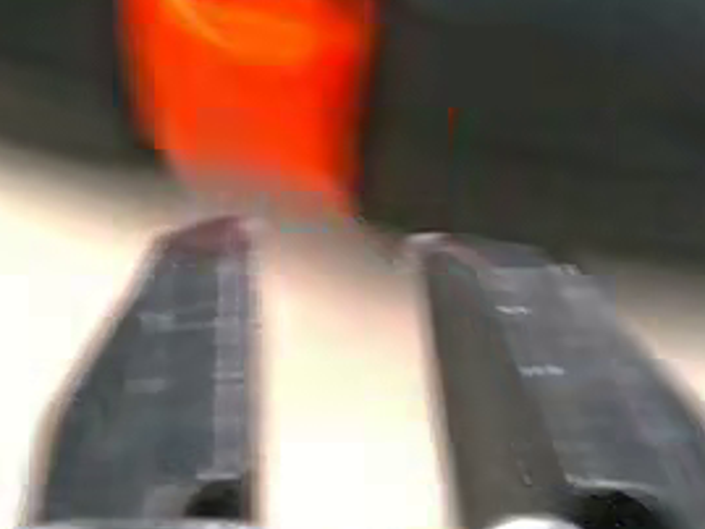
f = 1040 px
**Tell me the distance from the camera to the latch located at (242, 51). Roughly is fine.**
14 cm

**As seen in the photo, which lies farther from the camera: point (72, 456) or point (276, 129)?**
Point (276, 129)

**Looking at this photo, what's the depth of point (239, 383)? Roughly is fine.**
7 cm

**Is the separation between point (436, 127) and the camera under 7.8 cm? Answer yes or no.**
No

